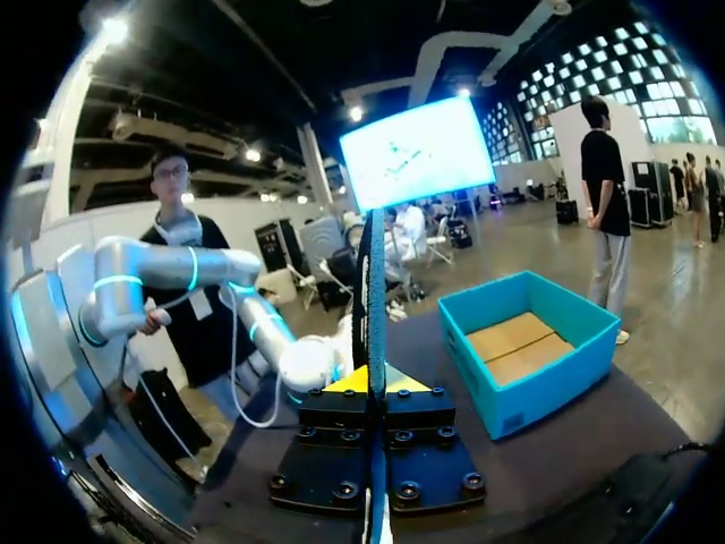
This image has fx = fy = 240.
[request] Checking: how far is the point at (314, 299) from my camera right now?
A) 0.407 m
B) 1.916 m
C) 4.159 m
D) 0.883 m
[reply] C) 4.159 m
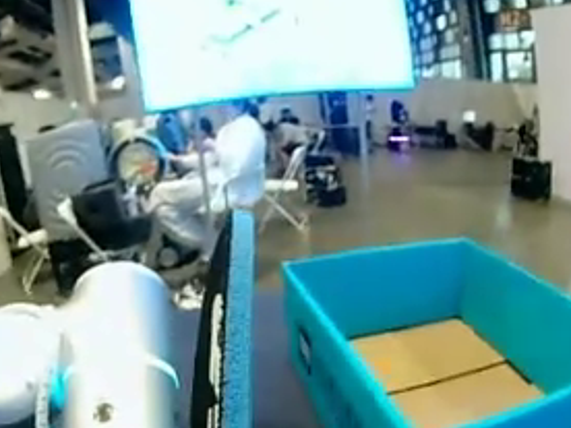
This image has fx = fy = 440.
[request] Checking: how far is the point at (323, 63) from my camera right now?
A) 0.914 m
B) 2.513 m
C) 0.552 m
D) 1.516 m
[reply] D) 1.516 m
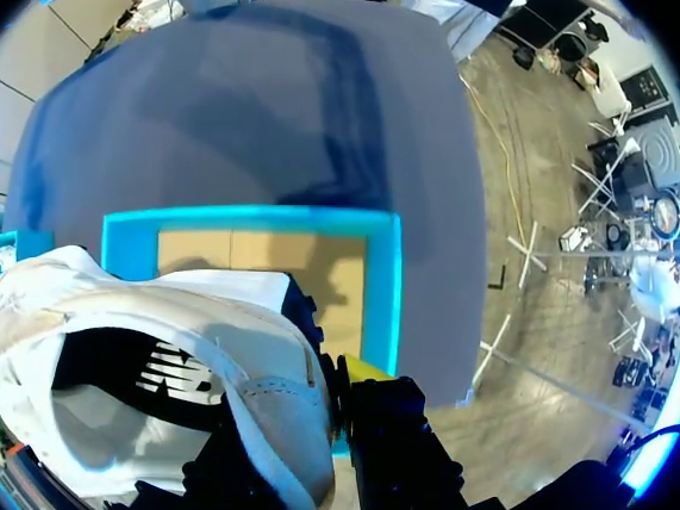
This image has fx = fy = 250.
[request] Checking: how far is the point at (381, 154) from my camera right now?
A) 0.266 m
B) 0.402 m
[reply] B) 0.402 m
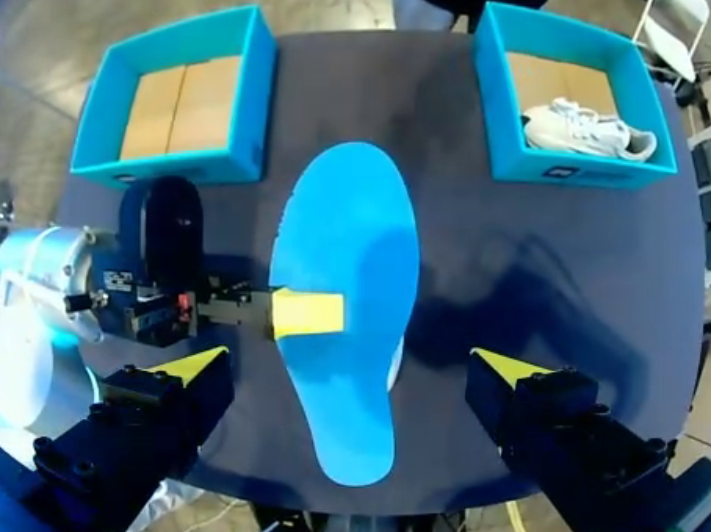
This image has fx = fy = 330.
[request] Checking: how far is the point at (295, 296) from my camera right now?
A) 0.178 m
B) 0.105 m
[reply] A) 0.178 m
